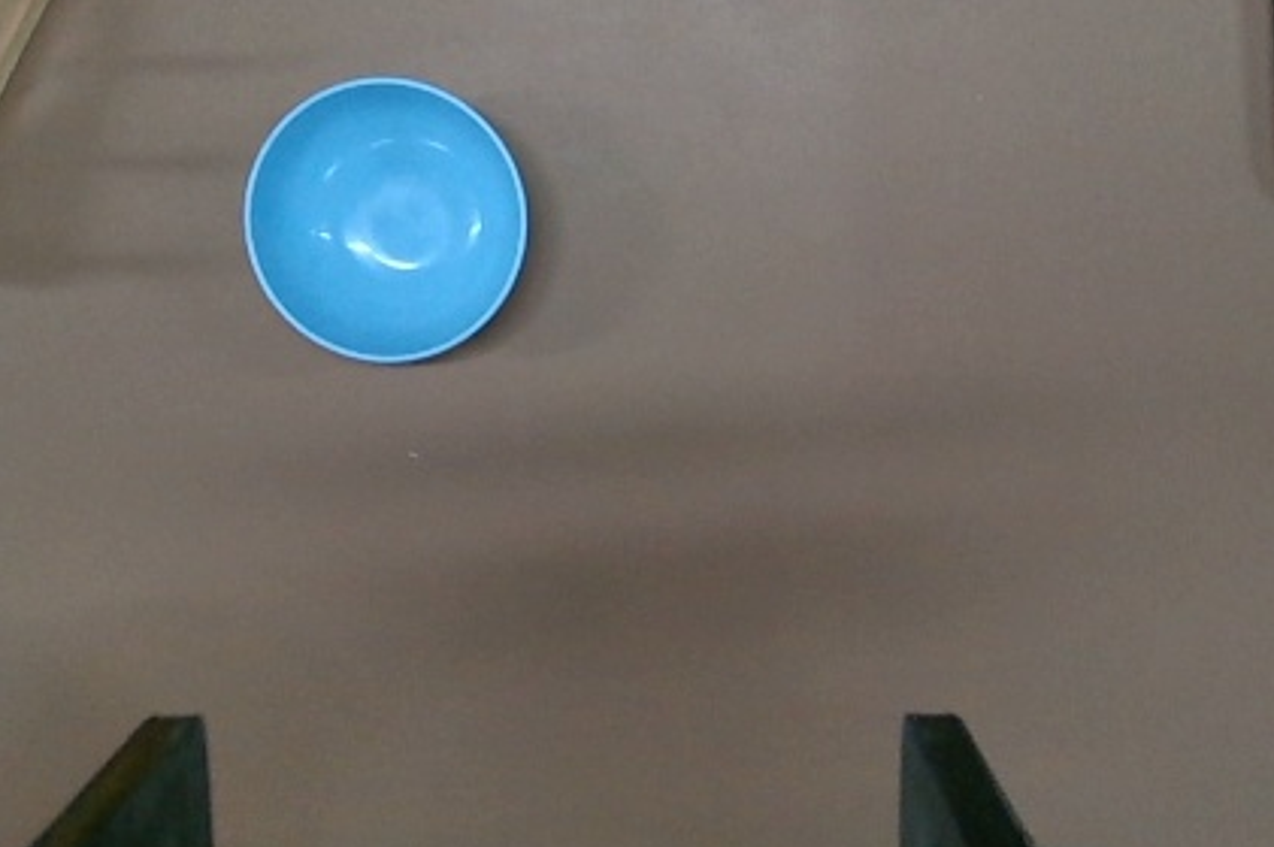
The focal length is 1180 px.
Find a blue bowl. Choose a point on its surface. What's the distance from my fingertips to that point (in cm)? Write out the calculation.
Where the fingertips would meet: pixel (559, 740), depth ≈ 16.4 cm
Blue bowl: pixel (385, 186), depth ≈ 59.1 cm
Forward = object depth - fingertip depth = 59.1 - 16.4 = 42.7 cm
Right of the fingertips ≈ -11.4 cm
Down from the fingertips ≈ -11.9 cm
Total distance = √(forward² + right² + down²) = √(42.7² + (-11.4)² + (-11.9)²) = 45.8 cm
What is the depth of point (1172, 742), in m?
0.615
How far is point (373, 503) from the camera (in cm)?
61.5
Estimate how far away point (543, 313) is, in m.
0.604
